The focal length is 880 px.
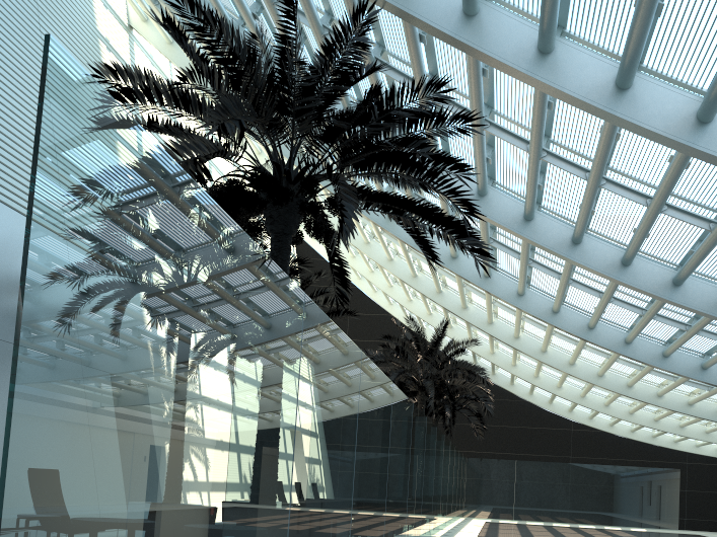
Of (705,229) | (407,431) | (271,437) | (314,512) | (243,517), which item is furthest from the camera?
(407,431)

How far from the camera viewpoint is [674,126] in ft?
32.0

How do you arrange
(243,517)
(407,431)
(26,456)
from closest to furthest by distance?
(26,456) < (243,517) < (407,431)

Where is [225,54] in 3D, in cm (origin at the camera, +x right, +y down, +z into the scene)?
(-142, -228, 1018)

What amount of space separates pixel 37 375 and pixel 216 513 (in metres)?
2.11

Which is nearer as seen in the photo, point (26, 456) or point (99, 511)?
point (26, 456)

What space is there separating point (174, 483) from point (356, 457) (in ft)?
17.6

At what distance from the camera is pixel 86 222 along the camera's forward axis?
3.46 metres

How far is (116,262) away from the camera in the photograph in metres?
3.70

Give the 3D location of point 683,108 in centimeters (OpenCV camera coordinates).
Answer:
(354, -173, 979)

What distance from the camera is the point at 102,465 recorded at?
3550mm

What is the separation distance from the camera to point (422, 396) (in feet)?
94.4

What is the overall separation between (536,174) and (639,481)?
26729mm

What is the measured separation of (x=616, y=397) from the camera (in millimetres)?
29719

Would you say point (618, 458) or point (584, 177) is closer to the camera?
point (584, 177)

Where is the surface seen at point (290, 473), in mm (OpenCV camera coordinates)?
(-520, 1548, 6594)

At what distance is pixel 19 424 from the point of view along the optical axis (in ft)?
9.73

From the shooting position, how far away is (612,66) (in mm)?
10041

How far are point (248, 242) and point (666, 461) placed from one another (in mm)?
36381

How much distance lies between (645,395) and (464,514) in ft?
44.2

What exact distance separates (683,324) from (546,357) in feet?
30.7

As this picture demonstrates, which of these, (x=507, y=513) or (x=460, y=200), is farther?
(x=507, y=513)

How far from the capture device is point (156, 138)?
25515mm
